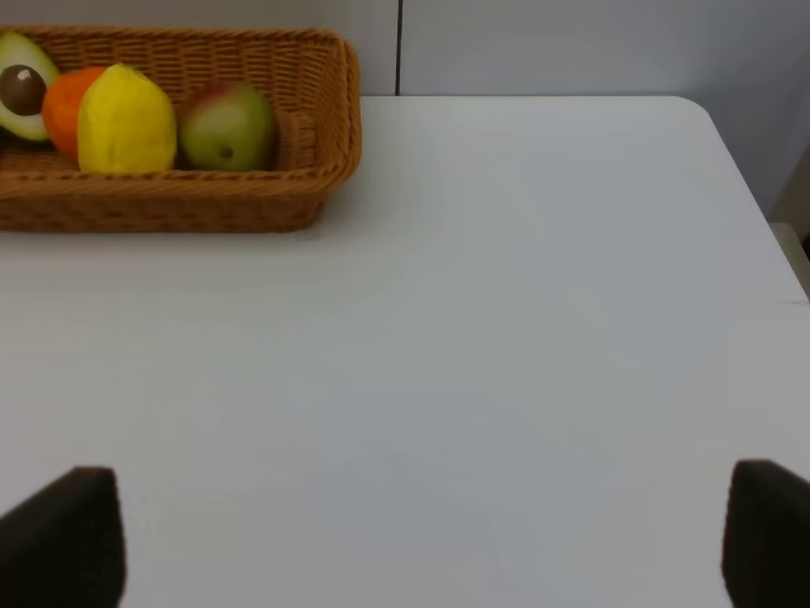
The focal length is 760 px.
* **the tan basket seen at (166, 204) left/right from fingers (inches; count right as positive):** -6.5
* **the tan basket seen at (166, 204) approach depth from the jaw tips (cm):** 40.9
